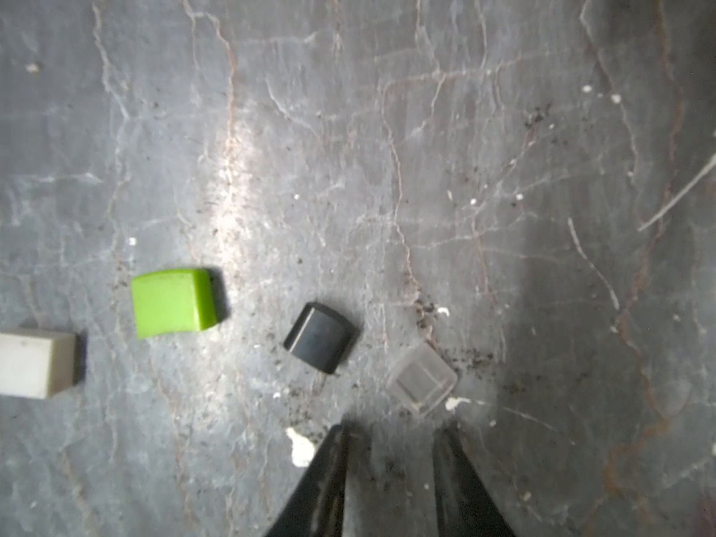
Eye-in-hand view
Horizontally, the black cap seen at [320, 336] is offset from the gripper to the left.
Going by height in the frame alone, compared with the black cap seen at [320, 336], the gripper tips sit lower.
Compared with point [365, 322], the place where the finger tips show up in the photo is lower.
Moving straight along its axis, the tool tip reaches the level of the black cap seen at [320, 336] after 7 millimetres.
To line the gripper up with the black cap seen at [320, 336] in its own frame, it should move 23 millimetres left and 33 millimetres up.
